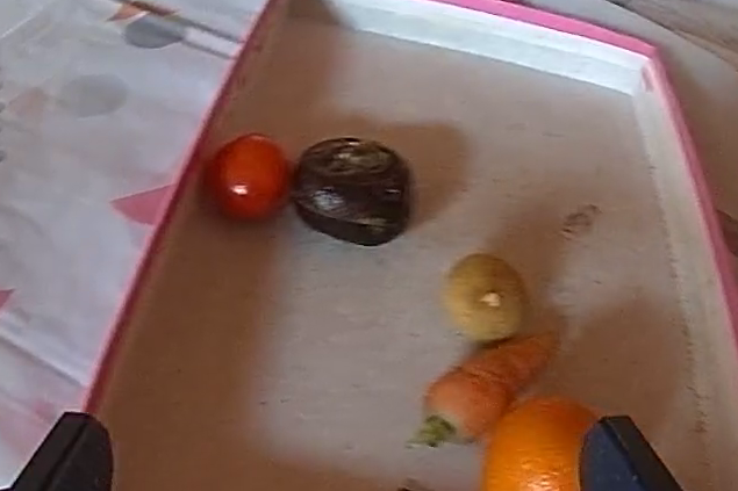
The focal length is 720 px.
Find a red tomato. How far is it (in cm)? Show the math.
Location: (249, 175)
Edge pixels: (248, 135), (248, 219)
Size in the image = 219 - 135 = 84 px
Real size ≈ 2.8 cm
Depth = focal length * real size / size in the image = 720 * 2.8 / 84 = 24.0 cm
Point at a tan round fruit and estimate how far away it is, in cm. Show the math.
Location: (481, 290)
Edge pixels: (464, 256), (505, 337)
Size in the image = sqrt((505 - 464)^2 + (337 - 256)^2) = 91 px
Real size ≈ 2.8 cm
Depth = focal length * real size / size in the image = 720 * 2.8 / 91 = 22.2 cm
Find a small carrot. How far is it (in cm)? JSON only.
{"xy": [468, 401], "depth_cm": 18.8}
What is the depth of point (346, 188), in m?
0.232
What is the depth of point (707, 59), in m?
0.376
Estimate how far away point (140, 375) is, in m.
0.195
